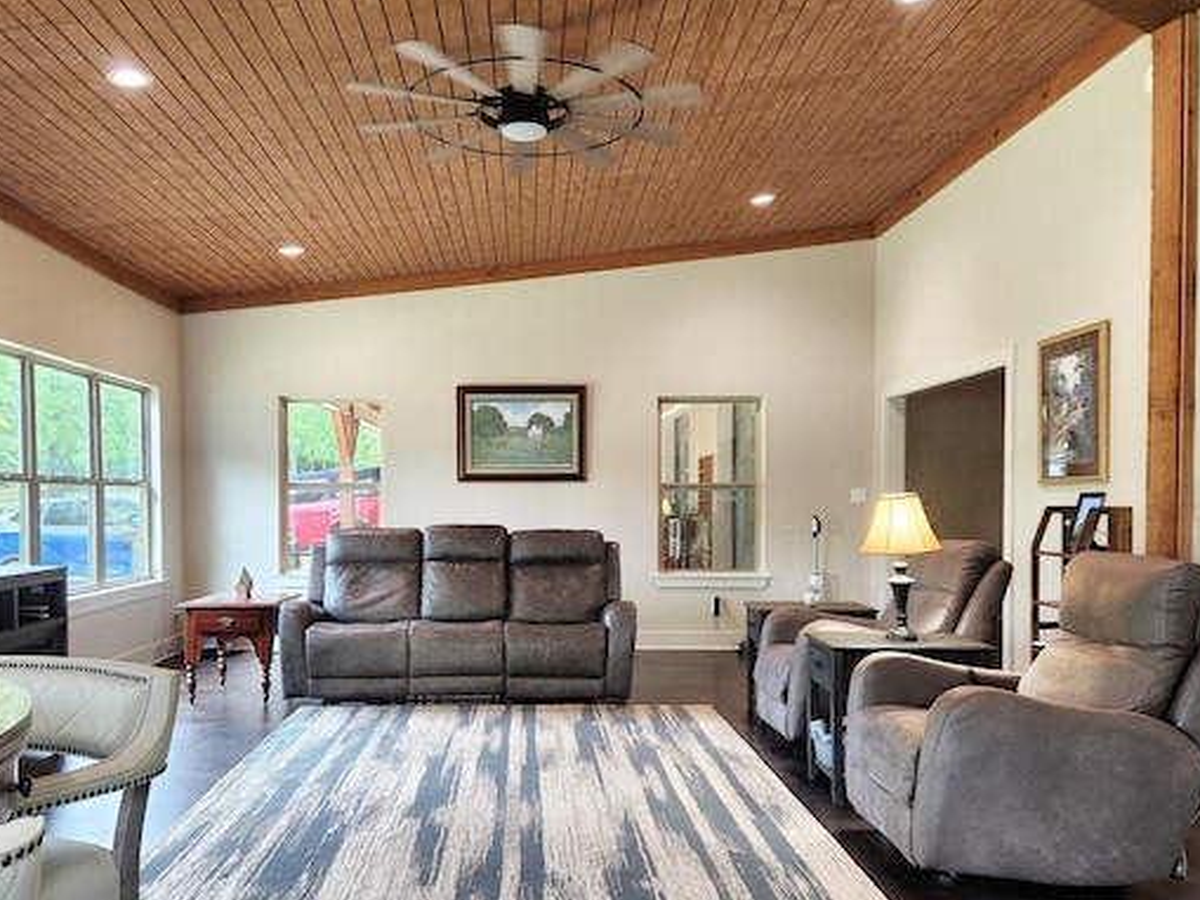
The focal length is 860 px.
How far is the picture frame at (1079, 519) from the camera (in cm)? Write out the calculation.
Opposite edges: (1104, 492), (1065, 548)
True span ≈ 31.6 cm
Span in pixels = √((1104 − 1065)² + (548 − 492)²) = 68 px
Depth = focal length × true span ÷ span in pixels = 860 × 31.6 ÷ 68 = 399.6 cm
